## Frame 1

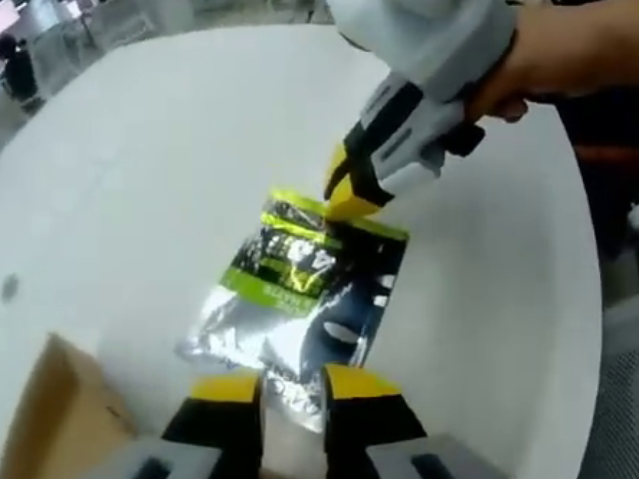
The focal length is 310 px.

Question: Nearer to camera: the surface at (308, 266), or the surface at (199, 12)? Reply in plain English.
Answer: Of the surface at (199, 12) and the surface at (308, 266), the one nearer the lens is the surface at (308, 266).

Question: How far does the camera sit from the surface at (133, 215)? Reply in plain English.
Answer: The distance between the lens and the surface at (133, 215) is 270 mm.

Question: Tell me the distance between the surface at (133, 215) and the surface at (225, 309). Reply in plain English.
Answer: In the real scene, the surface at (133, 215) and the surface at (225, 309) are separated by 156 mm, point to point.

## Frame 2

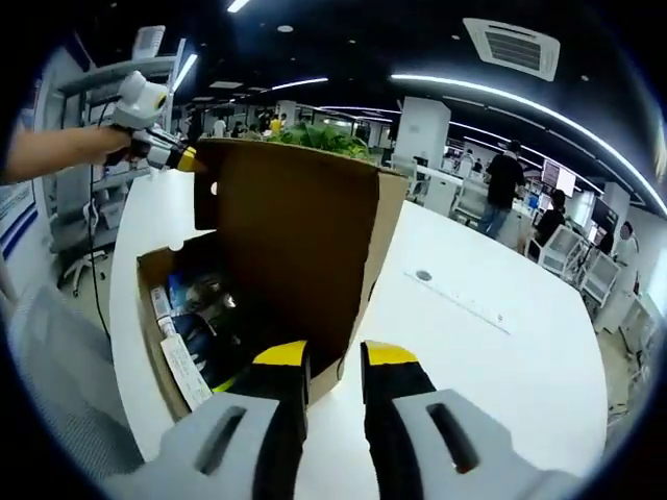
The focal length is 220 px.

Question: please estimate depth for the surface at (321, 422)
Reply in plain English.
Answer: The surface at (321, 422) appears at a camera distance of 185 mm.

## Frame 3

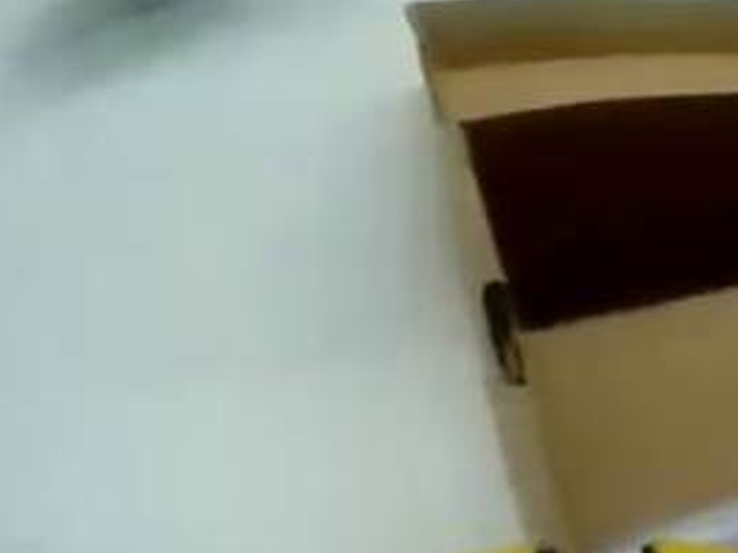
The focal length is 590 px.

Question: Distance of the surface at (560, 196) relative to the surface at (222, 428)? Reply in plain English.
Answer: The distance from the surface at (222, 428) to the surface at (560, 196) is 158 mm.

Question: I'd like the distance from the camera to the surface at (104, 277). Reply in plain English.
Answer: The range from the camera to the surface at (104, 277) is 294 mm.

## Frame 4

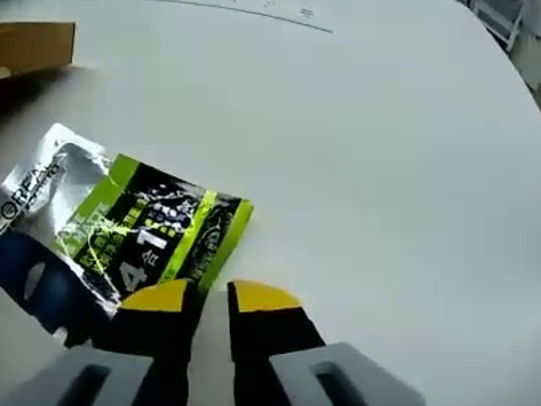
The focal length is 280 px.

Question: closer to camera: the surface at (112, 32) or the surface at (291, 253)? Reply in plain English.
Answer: Of the surface at (112, 32) and the surface at (291, 253), the camera is closer to the surface at (291, 253).

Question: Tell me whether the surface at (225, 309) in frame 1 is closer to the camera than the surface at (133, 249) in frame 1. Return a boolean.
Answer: true

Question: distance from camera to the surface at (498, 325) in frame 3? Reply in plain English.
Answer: The camera sees the surface at (498, 325) in frame 3 at a depth of 144 mm.

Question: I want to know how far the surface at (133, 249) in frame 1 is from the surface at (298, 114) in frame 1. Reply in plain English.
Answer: The distance of the surface at (133, 249) in frame 1 from the surface at (298, 114) in frame 1 is about 235 mm.

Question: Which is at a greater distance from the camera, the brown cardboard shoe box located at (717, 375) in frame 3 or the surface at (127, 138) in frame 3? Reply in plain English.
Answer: When the brown cardboard shoe box located at (717, 375) in frame 3 and the surface at (127, 138) in frame 3 are compared by camera distance, the farther is the surface at (127, 138) in frame 3.

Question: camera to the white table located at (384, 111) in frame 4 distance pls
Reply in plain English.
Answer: The depth at the white table located at (384, 111) in frame 4 is 221 mm.

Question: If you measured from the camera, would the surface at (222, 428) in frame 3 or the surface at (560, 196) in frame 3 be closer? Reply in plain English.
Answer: Between the surface at (222, 428) in frame 3 and the surface at (560, 196) in frame 3, the lens is nearest to the surface at (560, 196) in frame 3.

